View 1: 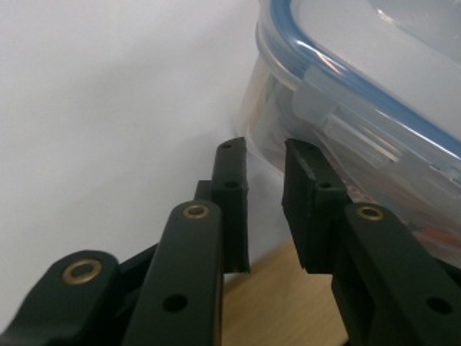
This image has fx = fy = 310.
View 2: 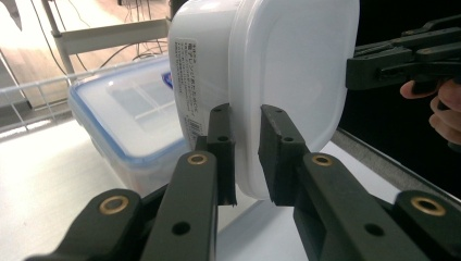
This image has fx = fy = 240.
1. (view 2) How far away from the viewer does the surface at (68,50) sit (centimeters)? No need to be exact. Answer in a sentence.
The camera sees the surface at (68,50) at a depth of 144 centimetres.
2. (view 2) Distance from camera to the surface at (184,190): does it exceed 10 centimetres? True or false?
false
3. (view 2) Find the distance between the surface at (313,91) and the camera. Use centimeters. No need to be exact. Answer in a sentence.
The picture puts the surface at (313,91) at a depth of 18 centimetres.
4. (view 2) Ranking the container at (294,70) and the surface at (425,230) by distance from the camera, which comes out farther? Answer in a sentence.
Between the container at (294,70) and the surface at (425,230), the more distant from the lens is the container at (294,70).
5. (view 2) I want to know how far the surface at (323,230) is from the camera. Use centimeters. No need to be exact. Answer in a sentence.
The distance between the camera and the surface at (323,230) comes out to 7 centimetres.
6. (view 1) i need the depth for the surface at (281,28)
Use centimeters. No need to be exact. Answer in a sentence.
From where the picture was taken, the surface at (281,28) is about 8 centimetres away.
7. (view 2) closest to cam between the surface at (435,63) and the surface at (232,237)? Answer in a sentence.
From the camera's viewpoint, the closer of the surface at (435,63) and the surface at (232,237) is the surface at (435,63).
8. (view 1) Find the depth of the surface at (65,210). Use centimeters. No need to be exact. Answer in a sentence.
The distance from the camera to the surface at (65,210) is 11 centimetres.
